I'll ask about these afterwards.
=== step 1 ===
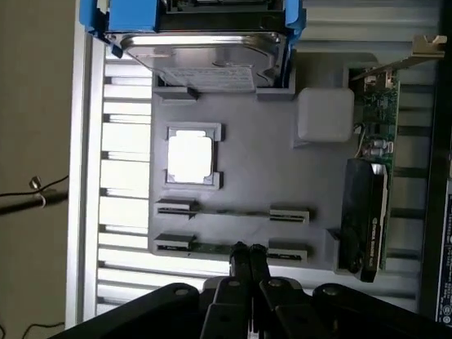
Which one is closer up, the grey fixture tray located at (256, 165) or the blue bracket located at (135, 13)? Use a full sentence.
Looking at the grey fixture tray located at (256, 165) and the blue bracket located at (135, 13), the camera sits closer to the blue bracket.
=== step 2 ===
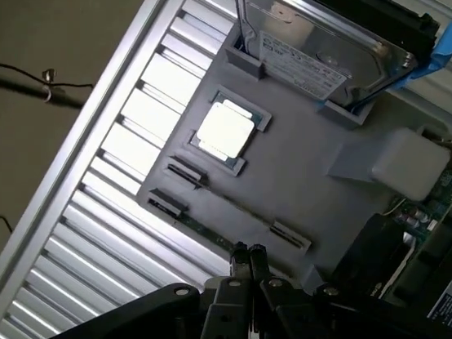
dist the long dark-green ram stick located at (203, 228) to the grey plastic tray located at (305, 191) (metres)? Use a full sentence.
The actual distance between the long dark-green ram stick located at (203, 228) and the grey plastic tray located at (305, 191) is close to 0.099 m.
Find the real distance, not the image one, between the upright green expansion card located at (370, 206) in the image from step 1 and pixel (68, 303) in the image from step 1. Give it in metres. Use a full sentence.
Measured in 3D, the distance from the upright green expansion card located at (370, 206) in the image from step 1 to pixel (68, 303) in the image from step 1 is 0.324 m.
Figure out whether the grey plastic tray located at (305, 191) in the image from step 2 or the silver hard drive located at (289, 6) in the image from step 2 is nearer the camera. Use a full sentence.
The silver hard drive located at (289, 6) in the image from step 2 and the grey plastic tray located at (305, 191) in the image from step 2 differ in depth, and the closer of them is the silver hard drive.
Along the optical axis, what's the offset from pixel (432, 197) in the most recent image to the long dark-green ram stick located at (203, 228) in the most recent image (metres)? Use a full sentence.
Depth-wise, the long dark-green ram stick located at (203, 228) in the most recent image exceeds pixel (432, 197) in the most recent image by 0.069 m.
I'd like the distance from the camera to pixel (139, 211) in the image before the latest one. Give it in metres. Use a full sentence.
The range from the camera to pixel (139, 211) in the image before the latest one is 0.337 m.
